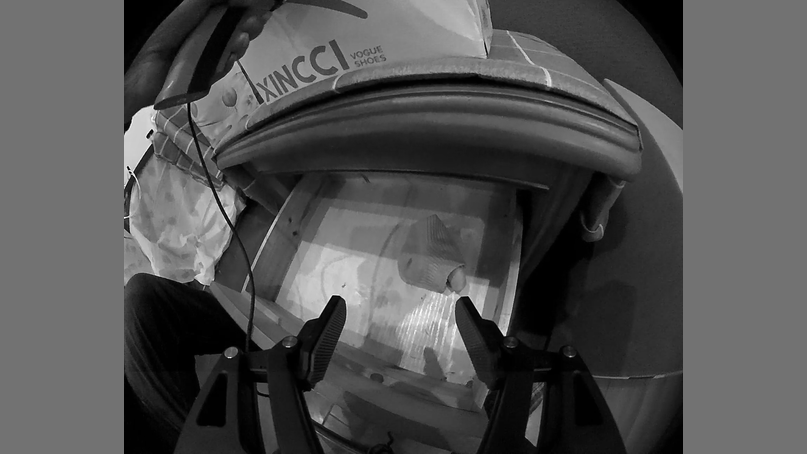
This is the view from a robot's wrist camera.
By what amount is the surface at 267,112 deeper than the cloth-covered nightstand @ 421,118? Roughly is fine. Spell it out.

four centimetres

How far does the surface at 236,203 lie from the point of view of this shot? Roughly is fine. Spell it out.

eighty-seven centimetres

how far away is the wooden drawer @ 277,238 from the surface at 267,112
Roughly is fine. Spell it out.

twenty-three centimetres

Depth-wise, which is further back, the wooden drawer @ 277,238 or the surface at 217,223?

the surface at 217,223

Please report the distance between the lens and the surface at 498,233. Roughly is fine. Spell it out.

twenty-seven centimetres

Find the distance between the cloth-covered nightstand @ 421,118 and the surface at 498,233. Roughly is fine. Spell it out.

twenty-two centimetres

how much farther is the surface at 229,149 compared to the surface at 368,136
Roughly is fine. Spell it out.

seven centimetres

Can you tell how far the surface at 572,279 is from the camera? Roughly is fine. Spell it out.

twenty-nine centimetres

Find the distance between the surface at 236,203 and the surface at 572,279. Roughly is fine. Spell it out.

one hundred thirty-three centimetres

